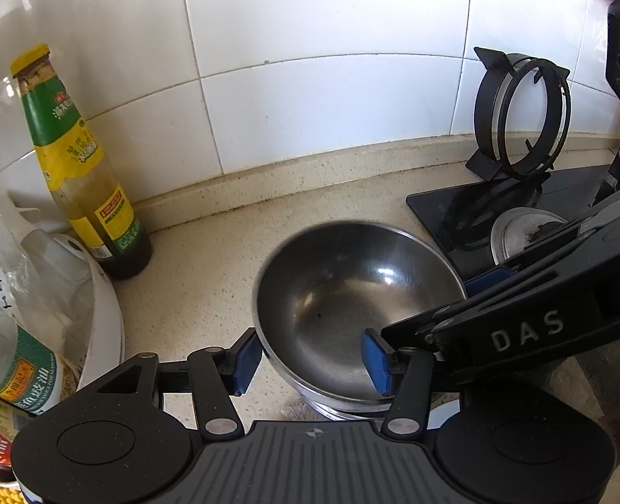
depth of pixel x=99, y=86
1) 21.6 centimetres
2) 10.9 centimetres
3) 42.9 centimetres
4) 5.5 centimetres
1) 21.6 centimetres
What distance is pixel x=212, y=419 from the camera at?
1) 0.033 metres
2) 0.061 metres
2) 0.061 metres
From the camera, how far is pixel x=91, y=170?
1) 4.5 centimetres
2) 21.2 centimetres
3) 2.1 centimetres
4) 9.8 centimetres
2) 21.2 centimetres
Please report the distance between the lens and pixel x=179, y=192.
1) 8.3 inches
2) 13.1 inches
2) 13.1 inches
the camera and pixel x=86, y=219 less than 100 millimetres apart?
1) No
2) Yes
1) No
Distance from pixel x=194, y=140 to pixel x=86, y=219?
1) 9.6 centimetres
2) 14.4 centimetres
2) 14.4 centimetres
